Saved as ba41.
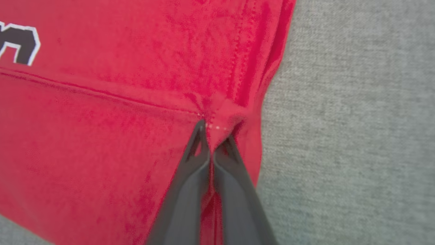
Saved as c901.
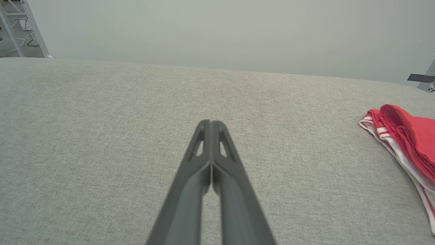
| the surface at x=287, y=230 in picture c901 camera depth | 211 mm. |
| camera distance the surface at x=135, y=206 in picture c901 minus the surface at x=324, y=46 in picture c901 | -382 mm. |
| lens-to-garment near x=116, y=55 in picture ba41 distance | 120 mm. |
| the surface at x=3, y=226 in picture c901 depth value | 200 mm. |
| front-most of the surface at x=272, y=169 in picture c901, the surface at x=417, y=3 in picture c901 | The surface at x=272, y=169 in picture c901. |
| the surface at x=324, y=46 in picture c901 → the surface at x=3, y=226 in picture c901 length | 696 mm. |
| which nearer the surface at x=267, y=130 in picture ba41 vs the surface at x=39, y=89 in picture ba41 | The surface at x=267, y=130 in picture ba41. |
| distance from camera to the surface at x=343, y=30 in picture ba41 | 103 mm. |
